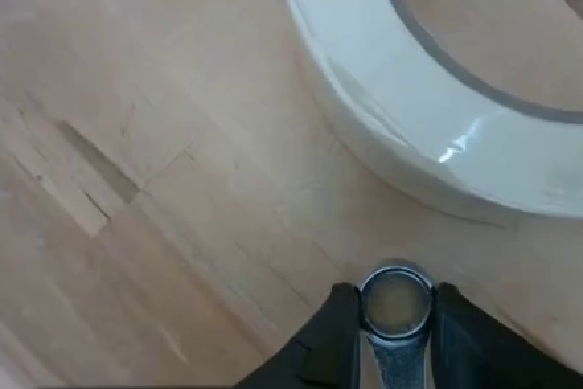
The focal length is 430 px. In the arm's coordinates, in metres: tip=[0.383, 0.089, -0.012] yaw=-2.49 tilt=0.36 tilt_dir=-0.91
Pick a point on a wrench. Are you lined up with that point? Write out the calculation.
Wrench: at (394, 311)
Where the gripper would land: (396, 299)
Error right in the picture ≈ -0.002 m
Error up in the picture ≈ -0.001 m
Picture right, in the arm's axes = (cos(yaw), sin(yaw)) = (cos(-2.49), sin(-2.49)) = (-0.795, -0.606)
Picture up, in the arm's axes = (-sin(yaw), cos(yaw)) = (0.606, -0.795)
Move = error right × picture right + error up × picture up = -0.002 × (-0.795, -0.606) + (-0.001) × (0.606, -0.795) = (0.001, 0.002) m
New position = tip + move = (0.383, 0.089) + (0.001, 0.002) = (0.384, 0.091) m
Distance to move = √(0.001² + 0.002²) = 0.002 m
Lined up (within 0.02 m)? 0.002 < 0.02, so yes
